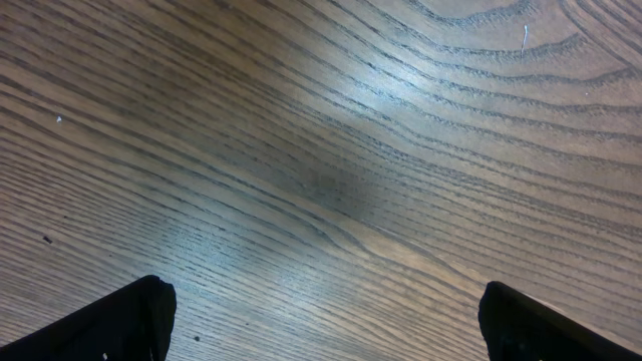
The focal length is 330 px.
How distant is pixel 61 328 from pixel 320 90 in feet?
0.38

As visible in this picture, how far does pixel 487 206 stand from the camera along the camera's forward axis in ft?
0.55

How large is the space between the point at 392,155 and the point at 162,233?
12.0 cm

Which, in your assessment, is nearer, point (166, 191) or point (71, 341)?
point (71, 341)

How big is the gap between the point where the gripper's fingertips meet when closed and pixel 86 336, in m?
0.06

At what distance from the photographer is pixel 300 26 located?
0.13 metres

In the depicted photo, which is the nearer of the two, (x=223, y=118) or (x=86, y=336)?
(x=86, y=336)

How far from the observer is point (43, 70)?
0.440ft

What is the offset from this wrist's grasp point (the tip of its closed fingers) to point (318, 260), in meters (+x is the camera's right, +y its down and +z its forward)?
(-0.001, 0.008, 0.076)

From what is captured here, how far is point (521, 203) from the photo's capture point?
168 mm

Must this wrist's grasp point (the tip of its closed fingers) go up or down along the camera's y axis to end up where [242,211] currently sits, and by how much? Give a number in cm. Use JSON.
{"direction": "up", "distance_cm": 1.9}

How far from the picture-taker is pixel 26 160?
0.15 meters

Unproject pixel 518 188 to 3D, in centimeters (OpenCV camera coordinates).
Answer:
(9.9, 0.3, 16.5)

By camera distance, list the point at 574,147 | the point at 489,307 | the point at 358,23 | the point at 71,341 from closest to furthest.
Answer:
1. the point at 71,341
2. the point at 489,307
3. the point at 358,23
4. the point at 574,147

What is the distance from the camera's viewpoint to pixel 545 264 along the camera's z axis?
18.2 cm

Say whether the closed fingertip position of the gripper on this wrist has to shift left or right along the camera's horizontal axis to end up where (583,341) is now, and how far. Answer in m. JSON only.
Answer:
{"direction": "right", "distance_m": 0.050}

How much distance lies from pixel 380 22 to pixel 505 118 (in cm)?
7.4

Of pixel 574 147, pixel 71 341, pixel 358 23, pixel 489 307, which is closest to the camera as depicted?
pixel 71 341

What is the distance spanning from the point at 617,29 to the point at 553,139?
0.170ft

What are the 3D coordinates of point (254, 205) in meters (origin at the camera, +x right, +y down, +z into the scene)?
(-0.034, 0.012, 0.159)

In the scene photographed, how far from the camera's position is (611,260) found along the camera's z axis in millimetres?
183

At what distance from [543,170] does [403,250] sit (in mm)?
81

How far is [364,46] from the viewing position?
0.14m

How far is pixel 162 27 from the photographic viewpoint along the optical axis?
0.431ft

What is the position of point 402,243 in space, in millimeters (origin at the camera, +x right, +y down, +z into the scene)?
(42, 33, 172)

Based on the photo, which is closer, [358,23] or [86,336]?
[86,336]

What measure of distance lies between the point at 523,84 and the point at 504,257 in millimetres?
92
